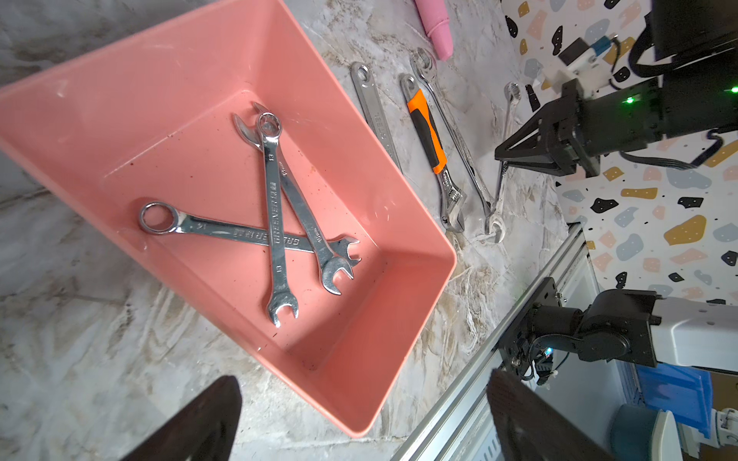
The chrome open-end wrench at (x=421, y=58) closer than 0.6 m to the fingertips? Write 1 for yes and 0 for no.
1
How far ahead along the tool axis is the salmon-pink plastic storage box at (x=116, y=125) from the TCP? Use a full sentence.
The forward distance from the fingertips along the gripper's pointing direction to the salmon-pink plastic storage box at (x=116, y=125) is 0.10 m.
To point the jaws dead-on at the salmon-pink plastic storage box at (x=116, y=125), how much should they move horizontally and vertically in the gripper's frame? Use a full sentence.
In the wrist camera view, aligning the jaws with the salmon-pink plastic storage box at (x=116, y=125) takes a move of 0.14 m left and 0.08 m up.
